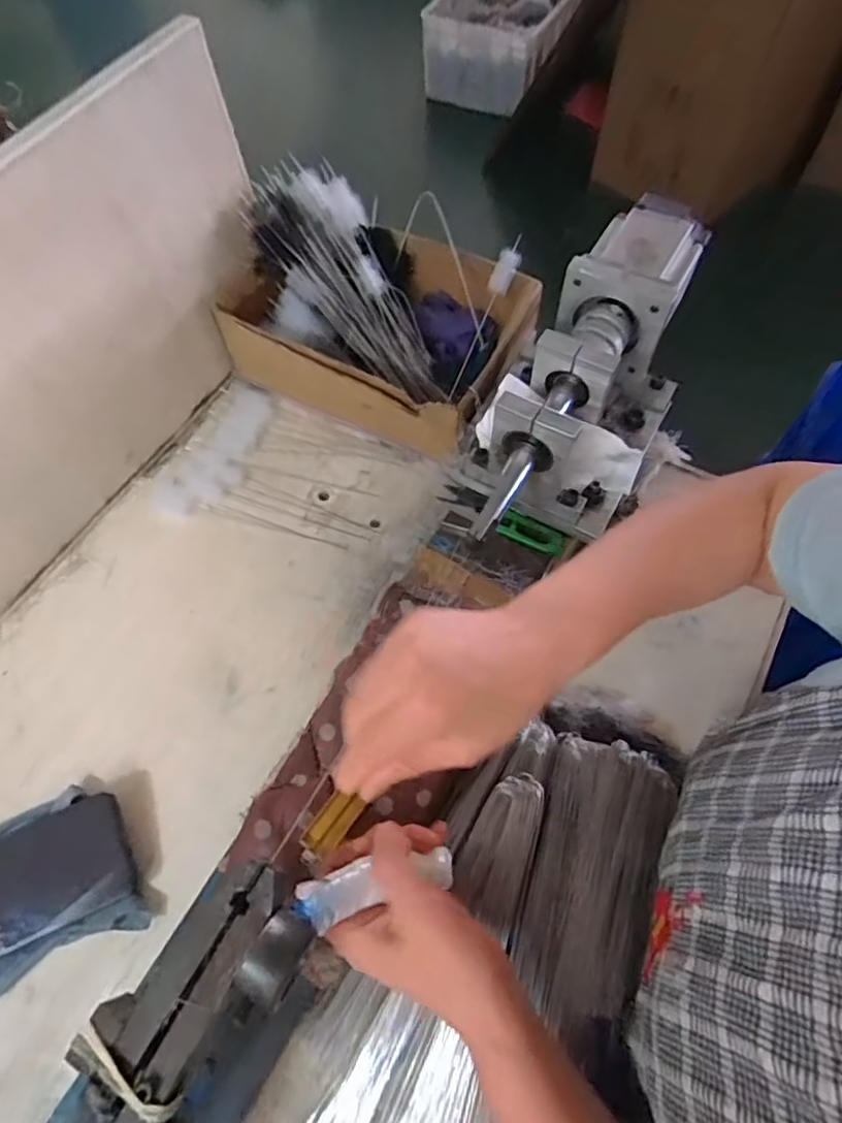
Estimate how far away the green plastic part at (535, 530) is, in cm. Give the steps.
Edge pixels: (499, 520), (562, 549)
True size ≈ 5.9 cm
Apparent size = √((562 − 499)² + (549 − 520)²) = 69 px
Focal length ≈ 600 px
Distance from the camera = focal length × true size ÷ apparent size = 600 × 5.9 ÷ 69 = 51.3 cm
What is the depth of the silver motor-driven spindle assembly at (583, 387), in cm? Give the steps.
Edge pixels: (647, 195), (483, 538)
True size ≈ 30.8 cm
Apparent size = √((647 − 483)² + (538 − 195)²) = 380 px
Distance from the camera = focal length × true size ÷ apparent size = 600 × 30.8 ÷ 380 = 48.6 cm
